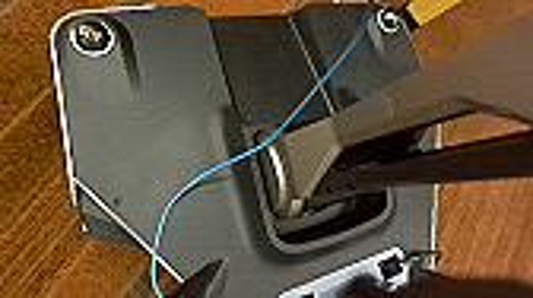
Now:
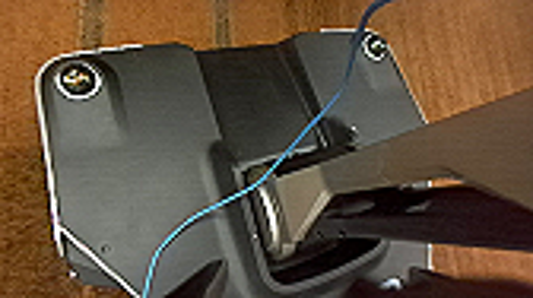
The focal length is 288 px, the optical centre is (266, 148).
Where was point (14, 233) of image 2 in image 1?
[28, 193]
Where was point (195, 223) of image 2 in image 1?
[202, 182]
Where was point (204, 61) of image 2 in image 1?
[217, 27]
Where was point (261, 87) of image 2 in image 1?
[272, 55]
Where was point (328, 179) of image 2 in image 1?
[338, 130]
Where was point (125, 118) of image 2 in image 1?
[137, 78]
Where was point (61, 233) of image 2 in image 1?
[77, 185]
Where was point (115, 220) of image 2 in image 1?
[127, 175]
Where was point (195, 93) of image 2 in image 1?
[206, 56]
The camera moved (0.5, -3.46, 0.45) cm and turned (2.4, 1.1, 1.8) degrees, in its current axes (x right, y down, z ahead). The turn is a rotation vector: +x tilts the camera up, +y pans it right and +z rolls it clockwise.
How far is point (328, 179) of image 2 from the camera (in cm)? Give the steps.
Match in image 1: (338, 130)
Lens distortion: small
Corrected for the turn = (338, 130) rotated by (-2.4, -1.1, -1.8) degrees = (332, 140)
Parallax in y = 140 - 179 = -39 px
Pixels from centre = 140 - 148 = -8 px
Depth = (focal length * move down - pixels from centre * move ahead) / parallax = (288 * (-3.46) - (-8) * 0.45) / (-39) = (-996.48 - (-3.6)) / (-39) = -992.88 / (-39) = 25.5 cm
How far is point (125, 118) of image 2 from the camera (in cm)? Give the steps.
Match in image 1: (137, 78)
Lens distortion: small
Corrected for the turn = (137, 78) rotated by (-2.4, -1.1, -1.8) degrees = (130, 94)
Parallax in y = 94 - 118 = -24 px
Pixels from centre = 94 - 148 = -54 px
Depth = (focal length * move down - pixels from centre * move ahead) / parallax = (288 * (-3.46) - (-54) * 0.45) / (-24) = (-996.48 - (-24.3)) / (-24) = -972.18 / (-24) = 40.5 cm
